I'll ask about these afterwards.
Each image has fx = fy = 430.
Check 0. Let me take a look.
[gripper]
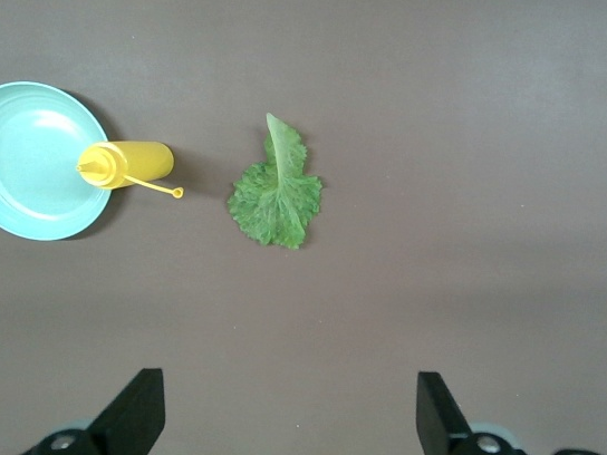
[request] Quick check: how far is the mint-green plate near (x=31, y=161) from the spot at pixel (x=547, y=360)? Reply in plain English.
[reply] The Euclidean distance from the mint-green plate near (x=31, y=161) to the spot at pixel (x=547, y=360) measures 758 millimeters.
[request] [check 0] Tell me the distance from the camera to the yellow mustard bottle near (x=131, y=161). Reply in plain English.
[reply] The range from the camera to the yellow mustard bottle near (x=131, y=161) is 438 millimeters.
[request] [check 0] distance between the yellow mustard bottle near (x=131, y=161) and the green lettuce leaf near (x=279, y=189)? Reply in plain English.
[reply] As the crow flies, the yellow mustard bottle near (x=131, y=161) to the green lettuce leaf near (x=279, y=189) is 184 millimeters.
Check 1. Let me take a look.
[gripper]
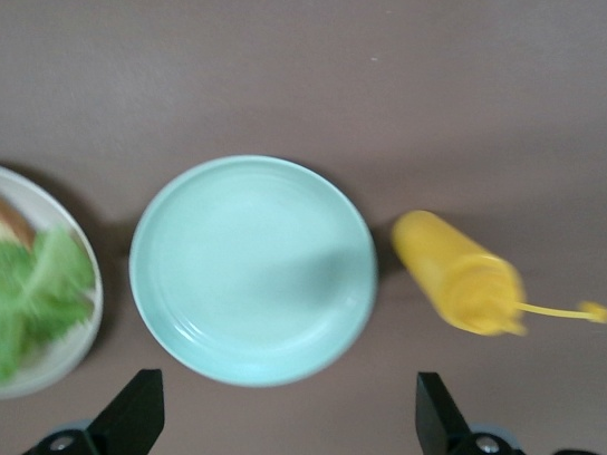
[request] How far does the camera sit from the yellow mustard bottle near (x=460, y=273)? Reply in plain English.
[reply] The z-distance from the camera to the yellow mustard bottle near (x=460, y=273) is 241 millimeters.
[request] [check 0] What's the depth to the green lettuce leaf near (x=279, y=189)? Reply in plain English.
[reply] Measured from the camera, the green lettuce leaf near (x=279, y=189) is 554 millimeters away.
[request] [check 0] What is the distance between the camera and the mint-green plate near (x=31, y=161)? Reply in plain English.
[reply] In camera coordinates, the mint-green plate near (x=31, y=161) has a depth of 576 millimeters.
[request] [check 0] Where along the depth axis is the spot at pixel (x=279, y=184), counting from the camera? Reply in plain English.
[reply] Relative to the camera, the spot at pixel (x=279, y=184) sits at a depth of 550 millimeters.
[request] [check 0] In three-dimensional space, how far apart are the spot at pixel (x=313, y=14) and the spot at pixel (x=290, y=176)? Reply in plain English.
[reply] distance from the spot at pixel (x=313, y=14) to the spot at pixel (x=290, y=176) is roughly 200 millimeters
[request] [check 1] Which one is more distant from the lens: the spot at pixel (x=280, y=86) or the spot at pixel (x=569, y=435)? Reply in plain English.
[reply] Measured from the camera, the farther of the spot at pixel (x=280, y=86) and the spot at pixel (x=569, y=435) is the spot at pixel (x=569, y=435).
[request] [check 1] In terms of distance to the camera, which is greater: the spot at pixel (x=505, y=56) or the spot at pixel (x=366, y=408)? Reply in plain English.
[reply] Checking the spot at pixel (x=505, y=56) against the spot at pixel (x=366, y=408), the farther from the camera turns out to be the spot at pixel (x=366, y=408).
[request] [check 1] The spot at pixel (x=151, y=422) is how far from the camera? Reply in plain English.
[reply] The spot at pixel (x=151, y=422) has a depth from the camera of 143 millimeters.
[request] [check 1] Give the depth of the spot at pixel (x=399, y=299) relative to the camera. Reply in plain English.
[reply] The spot at pixel (x=399, y=299) has a depth from the camera of 393 millimeters.
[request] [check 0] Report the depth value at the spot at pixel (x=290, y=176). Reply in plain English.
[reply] Judging by eye, the spot at pixel (x=290, y=176) is 554 millimeters from the camera.
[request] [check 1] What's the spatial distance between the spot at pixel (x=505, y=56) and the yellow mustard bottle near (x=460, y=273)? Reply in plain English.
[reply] From the spot at pixel (x=505, y=56) to the yellow mustard bottle near (x=460, y=273) it is 209 millimeters.
